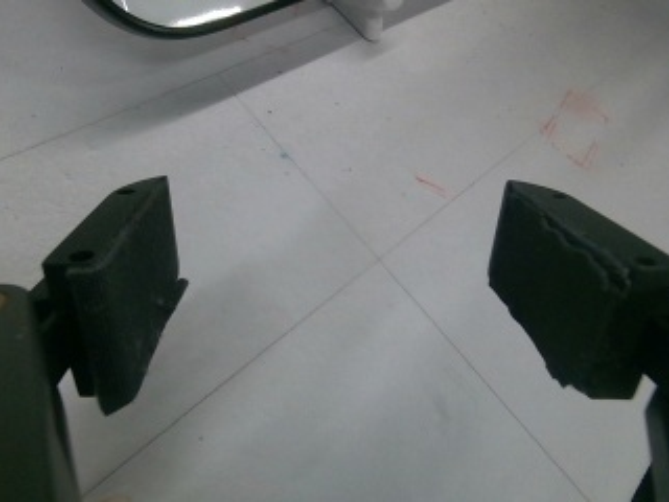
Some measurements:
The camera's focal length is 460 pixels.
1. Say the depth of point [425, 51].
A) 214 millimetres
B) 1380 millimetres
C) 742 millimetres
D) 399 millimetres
A
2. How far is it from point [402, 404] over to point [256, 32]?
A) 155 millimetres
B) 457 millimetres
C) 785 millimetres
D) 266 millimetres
A
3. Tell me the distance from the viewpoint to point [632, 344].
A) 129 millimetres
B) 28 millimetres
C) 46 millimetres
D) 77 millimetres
D
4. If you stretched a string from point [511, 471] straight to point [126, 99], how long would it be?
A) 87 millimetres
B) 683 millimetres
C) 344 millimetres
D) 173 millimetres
D
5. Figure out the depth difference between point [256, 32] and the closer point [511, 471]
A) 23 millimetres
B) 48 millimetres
B
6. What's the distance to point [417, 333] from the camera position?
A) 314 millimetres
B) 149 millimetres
B
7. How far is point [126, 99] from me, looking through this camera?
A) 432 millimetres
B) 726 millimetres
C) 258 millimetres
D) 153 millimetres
D
